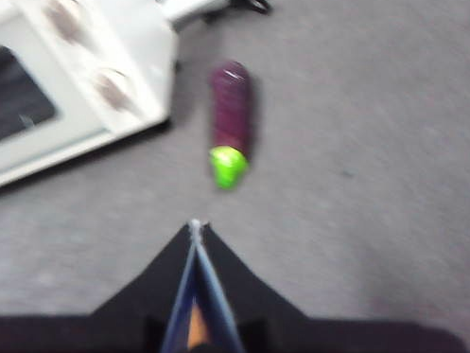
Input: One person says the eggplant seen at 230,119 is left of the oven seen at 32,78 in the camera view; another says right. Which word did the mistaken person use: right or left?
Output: left
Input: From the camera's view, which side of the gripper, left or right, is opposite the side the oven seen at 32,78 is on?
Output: right
